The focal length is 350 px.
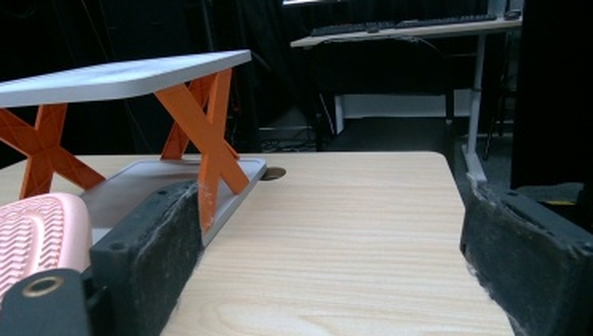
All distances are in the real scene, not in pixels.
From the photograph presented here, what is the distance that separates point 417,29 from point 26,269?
5.560 ft

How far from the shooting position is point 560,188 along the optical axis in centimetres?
155.0

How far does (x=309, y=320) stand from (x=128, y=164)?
0.49 meters

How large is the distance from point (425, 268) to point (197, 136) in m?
0.24

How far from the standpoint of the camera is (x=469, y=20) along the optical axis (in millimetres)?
1572

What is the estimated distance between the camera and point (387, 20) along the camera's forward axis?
2020mm

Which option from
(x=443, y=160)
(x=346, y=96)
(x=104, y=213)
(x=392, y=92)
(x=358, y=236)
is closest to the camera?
(x=358, y=236)

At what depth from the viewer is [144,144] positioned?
1848mm

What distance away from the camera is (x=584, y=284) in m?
0.06

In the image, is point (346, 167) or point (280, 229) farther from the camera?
point (346, 167)

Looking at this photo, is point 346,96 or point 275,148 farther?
point 275,148

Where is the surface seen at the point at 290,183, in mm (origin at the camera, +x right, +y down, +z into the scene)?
(-8, 21, 474)

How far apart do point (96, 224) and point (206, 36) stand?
1684 mm

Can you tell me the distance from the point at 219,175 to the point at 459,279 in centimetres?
26.0

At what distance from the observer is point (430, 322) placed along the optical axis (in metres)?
0.24

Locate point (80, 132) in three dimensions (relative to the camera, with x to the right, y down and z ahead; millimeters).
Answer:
(-959, -160, 1549)

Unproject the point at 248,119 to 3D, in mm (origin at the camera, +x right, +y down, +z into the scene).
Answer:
(-264, -268, 1931)

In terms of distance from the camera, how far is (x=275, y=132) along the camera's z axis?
2.59m

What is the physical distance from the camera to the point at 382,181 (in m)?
0.45

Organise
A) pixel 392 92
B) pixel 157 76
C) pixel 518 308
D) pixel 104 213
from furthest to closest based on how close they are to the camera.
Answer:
pixel 392 92 > pixel 104 213 > pixel 157 76 > pixel 518 308

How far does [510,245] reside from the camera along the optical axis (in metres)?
0.07

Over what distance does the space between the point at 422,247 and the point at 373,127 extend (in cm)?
102.0

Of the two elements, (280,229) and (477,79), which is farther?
(477,79)
